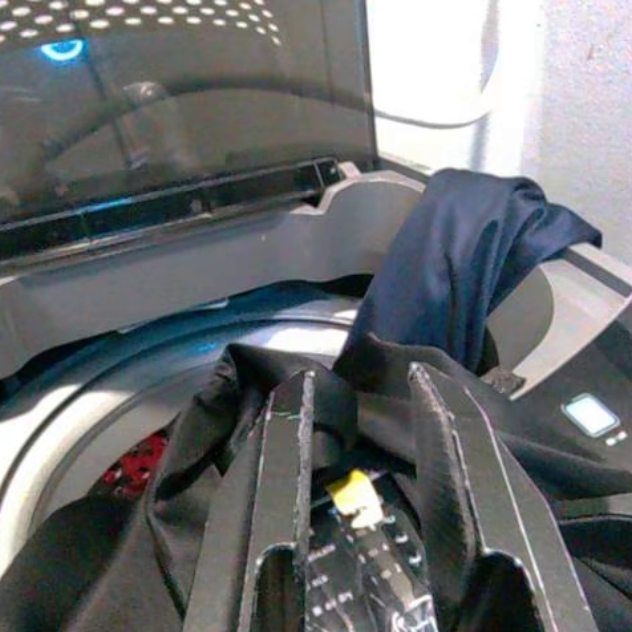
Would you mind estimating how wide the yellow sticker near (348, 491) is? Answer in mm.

16 millimetres

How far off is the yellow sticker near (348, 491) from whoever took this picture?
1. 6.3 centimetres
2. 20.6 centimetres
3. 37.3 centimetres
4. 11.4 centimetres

2.

